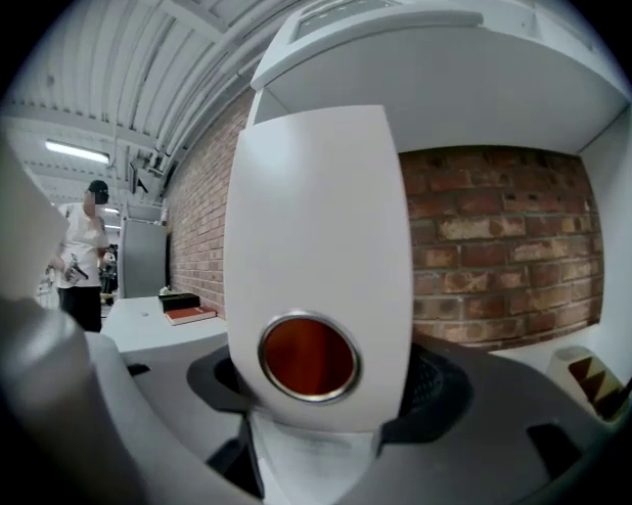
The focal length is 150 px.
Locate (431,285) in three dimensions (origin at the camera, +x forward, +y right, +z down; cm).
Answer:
(28.9, 25.5, 7.4)

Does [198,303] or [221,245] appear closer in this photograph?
[221,245]

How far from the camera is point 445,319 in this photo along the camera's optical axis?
264 millimetres

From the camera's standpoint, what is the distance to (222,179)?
0.791 m

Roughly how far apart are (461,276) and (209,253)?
1.096m

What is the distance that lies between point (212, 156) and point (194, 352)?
4.118 feet

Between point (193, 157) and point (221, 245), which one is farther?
point (193, 157)

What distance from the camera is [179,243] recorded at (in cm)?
122.6

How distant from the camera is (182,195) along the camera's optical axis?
1307 mm

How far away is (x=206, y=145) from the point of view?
1101mm

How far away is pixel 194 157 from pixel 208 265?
1329 mm

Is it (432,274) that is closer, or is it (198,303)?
(432,274)

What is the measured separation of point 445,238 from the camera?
0.278 m

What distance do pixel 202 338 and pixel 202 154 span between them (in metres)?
1.490

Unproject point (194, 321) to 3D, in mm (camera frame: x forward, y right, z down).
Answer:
(628, -612, 344)

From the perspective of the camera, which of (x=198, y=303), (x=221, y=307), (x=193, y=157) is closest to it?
(x=221, y=307)

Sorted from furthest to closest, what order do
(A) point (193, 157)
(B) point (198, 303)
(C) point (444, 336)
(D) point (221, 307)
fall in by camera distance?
(A) point (193, 157) → (B) point (198, 303) → (D) point (221, 307) → (C) point (444, 336)

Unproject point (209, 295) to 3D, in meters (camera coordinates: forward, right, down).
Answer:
(0.801, -0.636, 0.256)

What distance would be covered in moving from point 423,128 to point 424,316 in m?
0.386

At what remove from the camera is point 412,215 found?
31.7 centimetres

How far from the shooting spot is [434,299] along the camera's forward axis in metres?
0.283

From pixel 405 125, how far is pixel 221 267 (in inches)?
34.57

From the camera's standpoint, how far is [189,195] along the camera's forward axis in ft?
3.760
